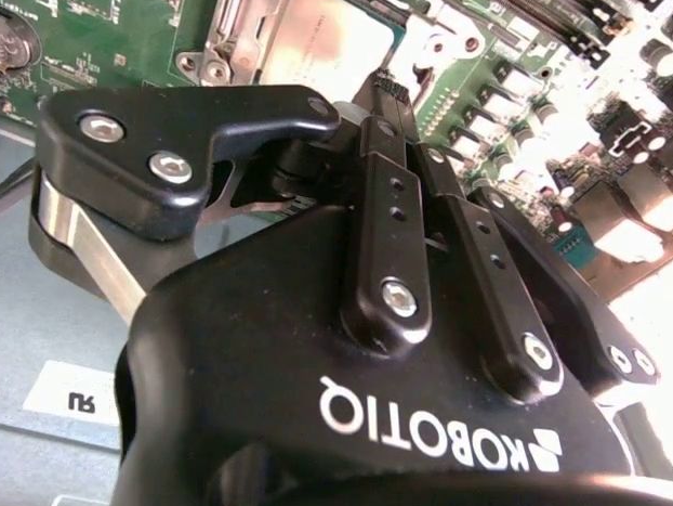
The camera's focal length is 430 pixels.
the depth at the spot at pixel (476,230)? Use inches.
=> 3.6 inches
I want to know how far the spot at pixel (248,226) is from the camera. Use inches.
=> 8.3 inches
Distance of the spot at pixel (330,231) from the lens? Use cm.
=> 7.9 centimetres
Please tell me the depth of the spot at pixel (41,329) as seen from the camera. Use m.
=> 0.144 metres
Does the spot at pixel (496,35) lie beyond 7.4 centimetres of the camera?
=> yes
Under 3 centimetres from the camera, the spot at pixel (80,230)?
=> no
